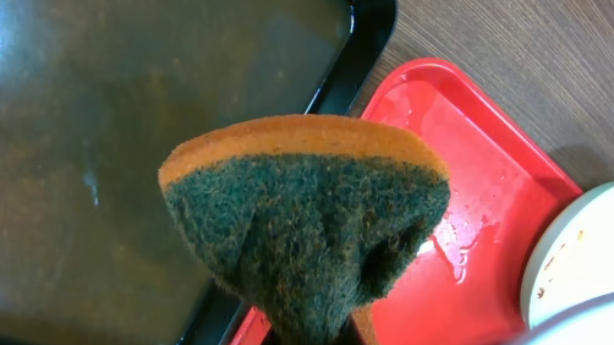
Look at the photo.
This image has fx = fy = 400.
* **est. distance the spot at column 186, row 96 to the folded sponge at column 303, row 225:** 16.4 cm
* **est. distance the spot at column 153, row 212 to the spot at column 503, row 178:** 26.4 cm
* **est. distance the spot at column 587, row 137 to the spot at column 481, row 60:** 15.2 cm
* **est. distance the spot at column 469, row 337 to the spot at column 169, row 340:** 25.2 cm
